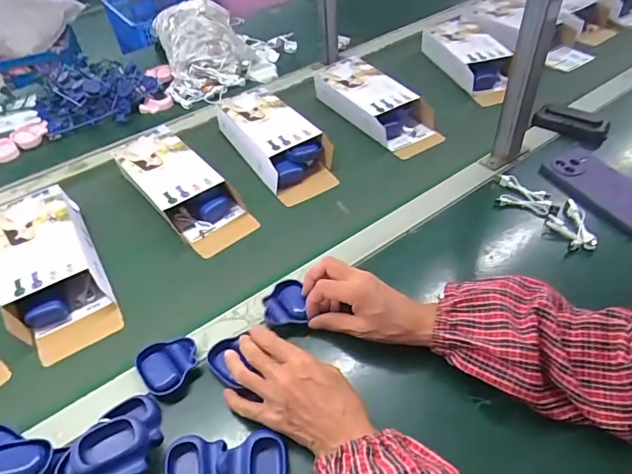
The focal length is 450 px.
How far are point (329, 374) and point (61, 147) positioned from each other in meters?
0.676

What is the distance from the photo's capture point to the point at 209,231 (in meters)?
0.632

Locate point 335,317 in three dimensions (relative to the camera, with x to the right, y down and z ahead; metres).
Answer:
(0.021, 0.087, 0.485)

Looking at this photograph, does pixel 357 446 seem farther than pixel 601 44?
No

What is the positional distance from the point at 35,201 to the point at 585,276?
729 millimetres

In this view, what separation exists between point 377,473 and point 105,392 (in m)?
0.295

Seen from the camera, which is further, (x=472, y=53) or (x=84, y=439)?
(x=472, y=53)

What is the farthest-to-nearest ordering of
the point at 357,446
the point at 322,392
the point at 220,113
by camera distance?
1. the point at 220,113
2. the point at 322,392
3. the point at 357,446

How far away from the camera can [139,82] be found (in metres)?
0.897

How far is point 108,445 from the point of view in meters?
0.401

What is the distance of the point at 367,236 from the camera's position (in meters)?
0.591

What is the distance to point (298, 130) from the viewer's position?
0.694 metres

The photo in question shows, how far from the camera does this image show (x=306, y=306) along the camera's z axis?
0.496m

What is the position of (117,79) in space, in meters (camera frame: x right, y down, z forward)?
(-0.371, -0.294, 0.845)

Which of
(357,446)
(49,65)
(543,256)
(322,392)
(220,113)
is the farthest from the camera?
(49,65)

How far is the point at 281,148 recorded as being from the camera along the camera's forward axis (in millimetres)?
671

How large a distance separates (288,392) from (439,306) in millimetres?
172

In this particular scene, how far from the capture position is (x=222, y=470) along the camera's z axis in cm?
39.8

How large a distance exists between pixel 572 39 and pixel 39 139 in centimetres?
98.0

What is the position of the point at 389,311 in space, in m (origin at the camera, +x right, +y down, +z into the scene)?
(0.073, 0.075, 0.454)

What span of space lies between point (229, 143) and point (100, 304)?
38.2 cm

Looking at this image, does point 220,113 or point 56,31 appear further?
point 56,31

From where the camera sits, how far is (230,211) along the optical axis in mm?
654
